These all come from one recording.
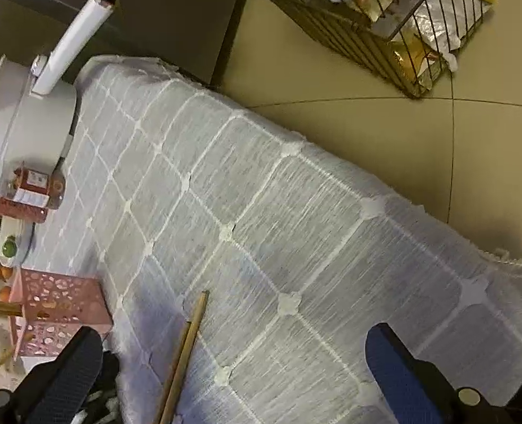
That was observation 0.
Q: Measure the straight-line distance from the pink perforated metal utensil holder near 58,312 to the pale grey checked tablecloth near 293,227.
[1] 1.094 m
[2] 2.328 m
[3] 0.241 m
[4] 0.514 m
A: [3] 0.241 m
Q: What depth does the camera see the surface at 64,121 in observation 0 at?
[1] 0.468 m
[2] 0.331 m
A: [1] 0.468 m
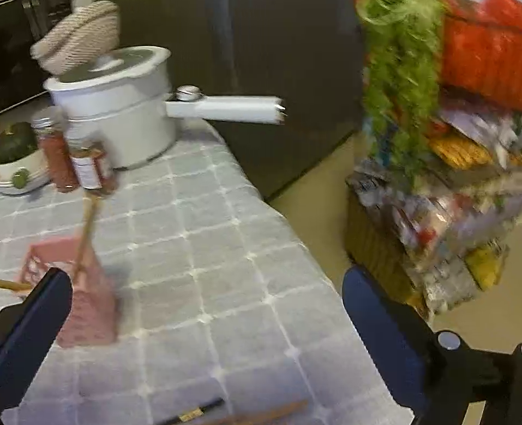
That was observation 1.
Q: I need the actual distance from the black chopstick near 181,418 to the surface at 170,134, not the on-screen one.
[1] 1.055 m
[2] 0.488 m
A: [2] 0.488 m
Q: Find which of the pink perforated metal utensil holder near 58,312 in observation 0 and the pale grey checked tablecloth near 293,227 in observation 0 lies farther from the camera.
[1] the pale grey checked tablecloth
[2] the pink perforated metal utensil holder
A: [2] the pink perforated metal utensil holder
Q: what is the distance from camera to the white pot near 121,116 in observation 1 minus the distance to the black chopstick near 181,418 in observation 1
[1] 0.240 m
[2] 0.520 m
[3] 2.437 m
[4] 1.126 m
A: [1] 0.240 m
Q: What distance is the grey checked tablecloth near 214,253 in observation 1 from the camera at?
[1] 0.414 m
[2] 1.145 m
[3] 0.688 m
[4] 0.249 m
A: [1] 0.414 m
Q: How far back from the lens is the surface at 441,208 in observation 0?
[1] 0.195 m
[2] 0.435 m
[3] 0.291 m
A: [2] 0.435 m
